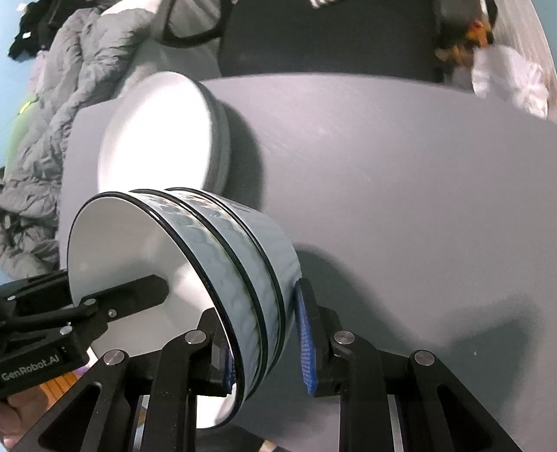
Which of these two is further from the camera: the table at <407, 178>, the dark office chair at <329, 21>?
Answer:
The dark office chair
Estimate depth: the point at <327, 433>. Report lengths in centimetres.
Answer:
20.2 centimetres
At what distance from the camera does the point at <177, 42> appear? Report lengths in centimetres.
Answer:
42.5 centimetres
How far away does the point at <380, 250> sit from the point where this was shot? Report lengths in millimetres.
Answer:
186 millimetres
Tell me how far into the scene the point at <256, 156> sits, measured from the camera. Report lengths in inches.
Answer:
8.8 inches
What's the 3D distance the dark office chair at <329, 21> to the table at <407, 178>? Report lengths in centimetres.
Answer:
41.4 centimetres
